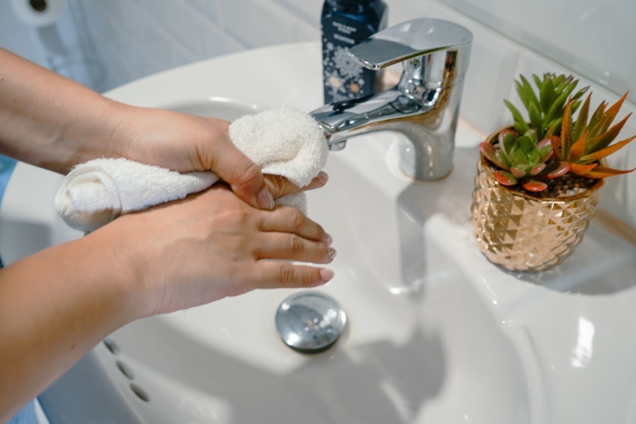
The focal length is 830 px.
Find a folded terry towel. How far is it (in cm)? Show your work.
Pixel: (161, 185)
Opposite edges: (56, 206), (323, 139)
Span in the image = √((323 - 56)² + (206 - 139)²) = 275 px
Real span ≈ 21.0 cm
Distance = focal length × real span / span in the image = 830 × 21.0 / 275 = 63.4 cm
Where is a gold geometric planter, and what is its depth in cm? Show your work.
Pixel: (528, 224)
Opposite edges: (472, 215), (584, 231)
Span in the image = √((584 - 472)² + (231 - 215)²) = 113 px
Real span ≈ 8.7 cm
Distance = focal length × real span / span in the image = 830 × 8.7 / 113 = 63.9 cm
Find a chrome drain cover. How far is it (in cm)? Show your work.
Pixel: (310, 321)
Opposite edges: (276, 321), (346, 321)
Span in the image = 346 - 276 = 70 px
Real span ≈ 6.5 cm
Distance = focal length × real span / span in the image = 830 × 6.5 / 70 = 77.1 cm
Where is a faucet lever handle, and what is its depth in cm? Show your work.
Pixel: (409, 42)
Opposite edges: (352, 54), (466, 29)
Span in the image = √((466 - 352)² + (54 - 29)²) = 117 px
Real span ≈ 9.2 cm
Distance = focal length × real span / span in the image = 830 × 9.2 / 117 = 65.3 cm
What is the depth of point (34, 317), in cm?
53.8
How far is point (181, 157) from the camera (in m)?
0.64
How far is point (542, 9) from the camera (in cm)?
68.6
